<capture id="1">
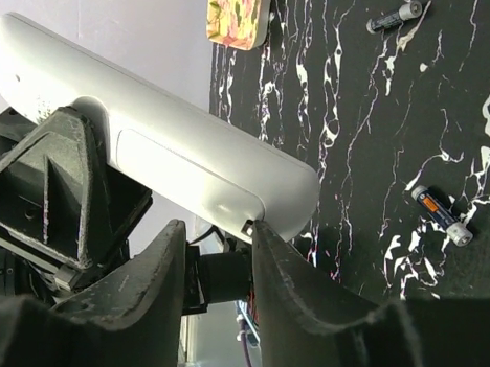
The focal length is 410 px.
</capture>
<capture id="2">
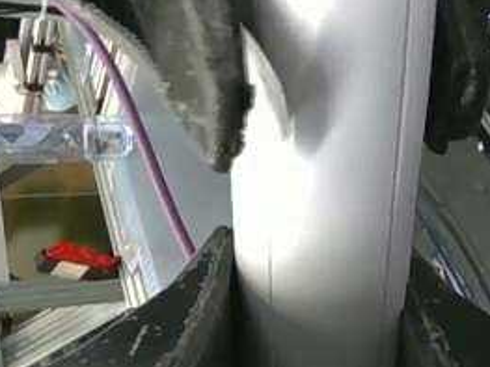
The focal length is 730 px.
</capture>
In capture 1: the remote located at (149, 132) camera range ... 0.142 metres
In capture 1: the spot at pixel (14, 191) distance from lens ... 0.200 metres
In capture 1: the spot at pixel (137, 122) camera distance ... 0.142 metres
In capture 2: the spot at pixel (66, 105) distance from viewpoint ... 1.256 metres
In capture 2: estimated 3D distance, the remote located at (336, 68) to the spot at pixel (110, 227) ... 0.934 metres
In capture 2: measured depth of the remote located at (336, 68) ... 0.082 metres
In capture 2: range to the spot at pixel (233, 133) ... 0.080 metres
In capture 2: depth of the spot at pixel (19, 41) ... 1.479 metres
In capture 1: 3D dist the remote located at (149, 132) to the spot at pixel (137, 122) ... 0.005 metres
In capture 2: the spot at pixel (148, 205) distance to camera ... 0.852 metres
